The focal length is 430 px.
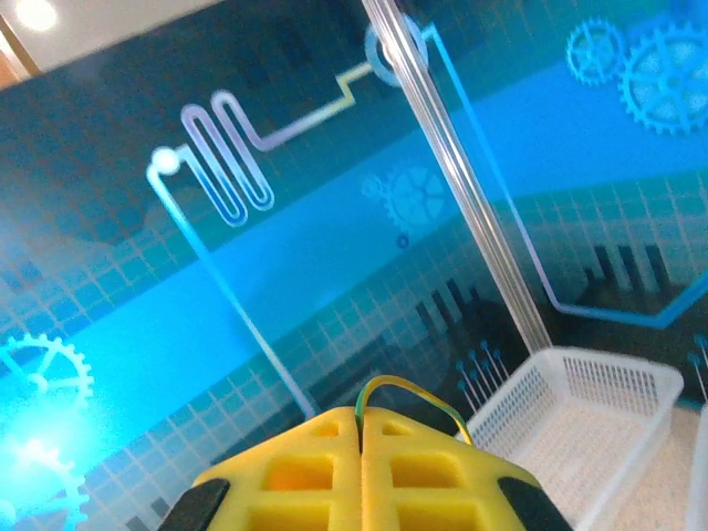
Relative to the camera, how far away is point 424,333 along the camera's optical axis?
2.884 ft

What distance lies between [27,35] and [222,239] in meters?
0.40

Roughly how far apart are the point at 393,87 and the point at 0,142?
0.63m

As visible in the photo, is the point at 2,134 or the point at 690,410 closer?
the point at 2,134

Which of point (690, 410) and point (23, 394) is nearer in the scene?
point (23, 394)

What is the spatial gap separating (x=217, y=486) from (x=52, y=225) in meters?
0.71

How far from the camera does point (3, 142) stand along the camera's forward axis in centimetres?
59.7

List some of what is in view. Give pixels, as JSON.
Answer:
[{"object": "yellow-green cable", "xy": [417, 392]}]

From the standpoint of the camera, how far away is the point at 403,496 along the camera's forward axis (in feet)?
0.20

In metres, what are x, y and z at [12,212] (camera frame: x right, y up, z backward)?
(-0.485, 0.081, -0.606)

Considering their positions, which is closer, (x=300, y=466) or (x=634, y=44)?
(x=300, y=466)

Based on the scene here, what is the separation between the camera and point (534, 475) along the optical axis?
728mm

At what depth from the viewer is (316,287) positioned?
787 millimetres

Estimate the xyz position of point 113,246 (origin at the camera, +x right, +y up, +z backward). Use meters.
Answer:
(-0.370, 0.036, -0.658)

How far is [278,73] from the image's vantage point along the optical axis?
738mm

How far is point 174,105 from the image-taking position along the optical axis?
0.68 m

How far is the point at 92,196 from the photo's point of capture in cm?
64.3

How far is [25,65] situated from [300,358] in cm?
61.5
